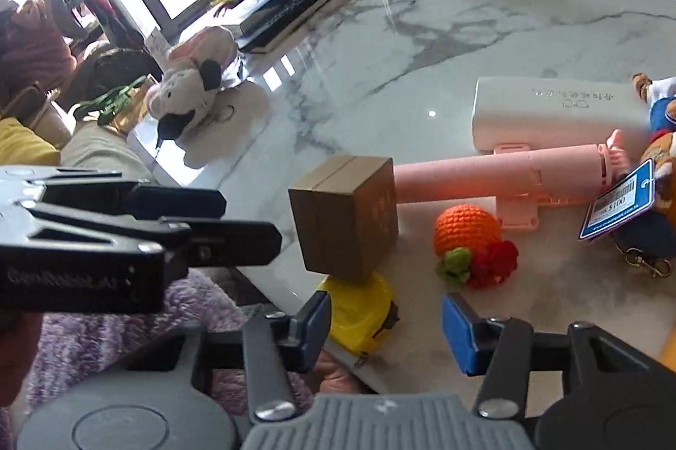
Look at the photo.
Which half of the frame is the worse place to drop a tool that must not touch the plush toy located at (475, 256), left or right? right
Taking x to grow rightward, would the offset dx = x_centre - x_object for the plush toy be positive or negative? negative
